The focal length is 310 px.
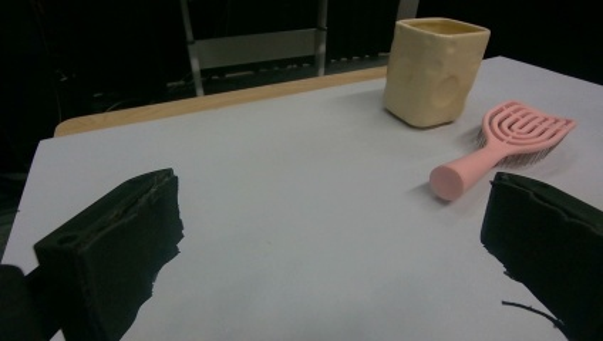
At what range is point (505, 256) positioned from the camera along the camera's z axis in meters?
0.083

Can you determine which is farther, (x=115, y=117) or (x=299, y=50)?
(x=299, y=50)

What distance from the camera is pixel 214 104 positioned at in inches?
18.05

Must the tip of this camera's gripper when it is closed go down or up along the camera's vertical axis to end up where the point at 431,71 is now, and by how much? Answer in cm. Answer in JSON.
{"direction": "up", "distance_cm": 11.3}

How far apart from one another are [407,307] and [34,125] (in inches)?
50.88

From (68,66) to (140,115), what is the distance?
56.66 inches

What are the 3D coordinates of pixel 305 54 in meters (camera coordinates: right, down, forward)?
(0.029, -0.684, 1.813)

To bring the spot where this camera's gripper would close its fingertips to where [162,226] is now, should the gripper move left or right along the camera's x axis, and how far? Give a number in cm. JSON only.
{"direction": "left", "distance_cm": 4.6}

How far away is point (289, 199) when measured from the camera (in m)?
0.271

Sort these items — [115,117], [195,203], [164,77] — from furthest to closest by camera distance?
[164,77]
[115,117]
[195,203]

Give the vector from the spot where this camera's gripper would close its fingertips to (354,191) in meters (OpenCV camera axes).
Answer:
(0.039, 0.012, 0.170)

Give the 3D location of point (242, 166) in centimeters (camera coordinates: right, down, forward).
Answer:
(-5.7, -0.4, 30.8)

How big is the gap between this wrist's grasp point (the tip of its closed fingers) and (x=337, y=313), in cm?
11.2

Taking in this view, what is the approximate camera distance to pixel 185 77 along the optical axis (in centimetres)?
168.4

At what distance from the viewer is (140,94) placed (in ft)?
5.161

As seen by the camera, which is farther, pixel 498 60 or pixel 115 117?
pixel 498 60

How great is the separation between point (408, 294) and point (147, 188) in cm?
18.2

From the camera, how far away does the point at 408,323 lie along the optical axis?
18.4 centimetres

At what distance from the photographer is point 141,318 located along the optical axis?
0.182 metres

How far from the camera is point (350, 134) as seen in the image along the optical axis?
1.199ft

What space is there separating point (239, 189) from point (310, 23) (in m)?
1.831

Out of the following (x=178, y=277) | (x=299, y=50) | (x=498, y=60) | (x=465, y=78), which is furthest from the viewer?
(x=299, y=50)

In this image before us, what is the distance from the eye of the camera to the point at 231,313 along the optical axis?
0.611 feet

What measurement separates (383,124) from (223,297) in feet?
0.926

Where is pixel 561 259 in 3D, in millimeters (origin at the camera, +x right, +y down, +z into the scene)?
(58, 20, 68)

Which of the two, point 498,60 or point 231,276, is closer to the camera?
point 231,276

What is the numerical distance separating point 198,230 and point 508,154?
296mm
